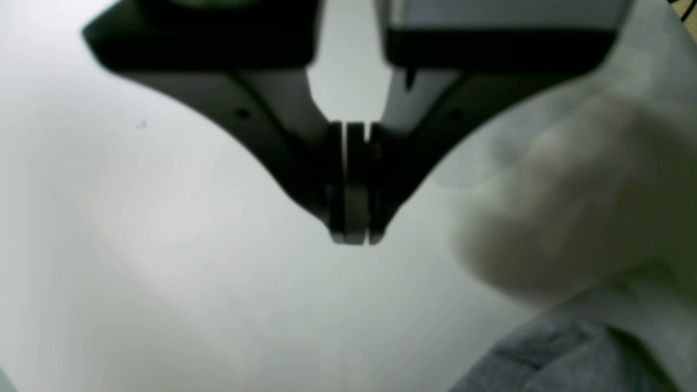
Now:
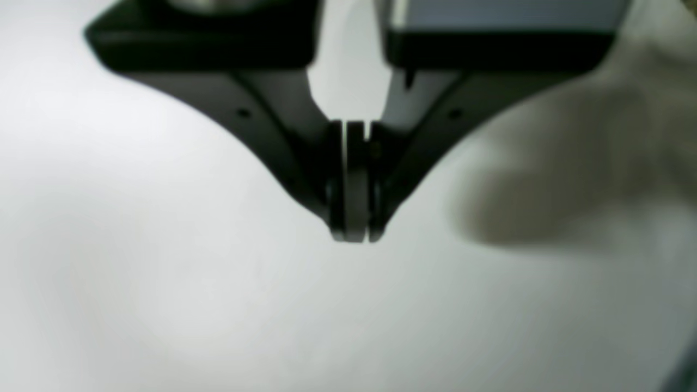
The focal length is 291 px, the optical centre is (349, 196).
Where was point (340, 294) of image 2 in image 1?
[215, 171]
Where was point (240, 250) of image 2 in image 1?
[127, 103]
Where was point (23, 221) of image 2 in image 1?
out of view
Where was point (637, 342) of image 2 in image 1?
[484, 284]
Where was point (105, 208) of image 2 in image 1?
[26, 40]
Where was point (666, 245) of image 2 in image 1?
[535, 194]
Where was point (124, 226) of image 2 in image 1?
[35, 58]
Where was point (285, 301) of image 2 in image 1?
[161, 165]
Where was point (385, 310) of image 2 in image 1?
[255, 196]
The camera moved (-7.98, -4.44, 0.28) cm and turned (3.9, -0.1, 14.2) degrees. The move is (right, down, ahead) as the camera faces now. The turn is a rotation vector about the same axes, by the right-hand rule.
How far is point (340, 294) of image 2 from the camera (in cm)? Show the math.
In image 1: (215, 171)
Lens distortion: small
Corrected for the turn = (215, 171) rotated by (-3.9, 0.1, -14.2) degrees = (216, 224)
Shift in x = 216 - 340 = -124 px
Pixels from centre = 216 - 349 = -133 px
Depth = (focal length * move right - pixels from centre * move ahead) / shift = (291 * (-7.98) - (-133) * 0.28) / (-124) = (-2322.18 - (-37.24)) / (-124) = -2284.94 / (-124) = 18.4 cm
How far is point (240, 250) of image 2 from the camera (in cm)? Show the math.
In image 1: (127, 103)
Lens distortion: small
Corrected for the turn = (127, 103) rotated by (-3.9, 0.1, -14.2) degrees = (117, 180)
Shift in x = 117 - 240 = -123 px
Pixels from centre = 117 - 349 = -232 px
Depth = (focal length * move right - pixels from centre * move ahead) / shift = (291 * (-7.98) - (-232) * 0.28) / (-123) = (-2322.18 - (-64.96)) / (-123) = -2257.22 / (-123) = 18.4 cm
